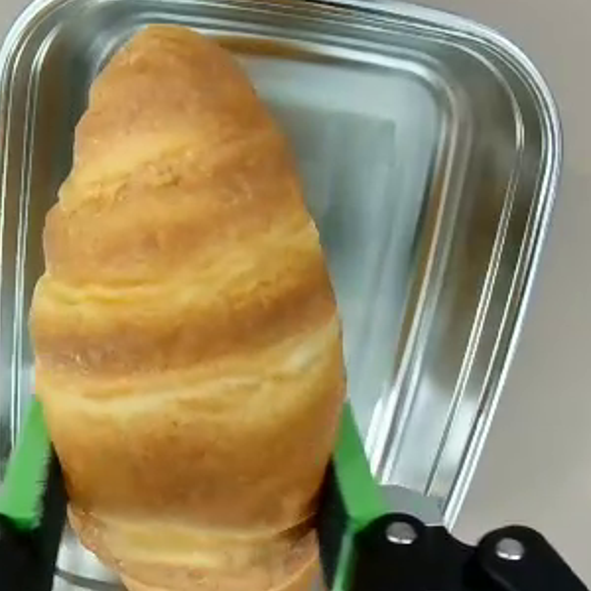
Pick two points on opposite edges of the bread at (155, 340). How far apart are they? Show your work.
True size ≈ 5.0 cm
Edges: (34, 352), (338, 323)
Apparent size = √((338 - 34)² + (352 - 323)²) = 305 px
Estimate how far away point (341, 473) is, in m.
0.114
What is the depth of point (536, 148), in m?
0.147
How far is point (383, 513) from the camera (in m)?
0.103
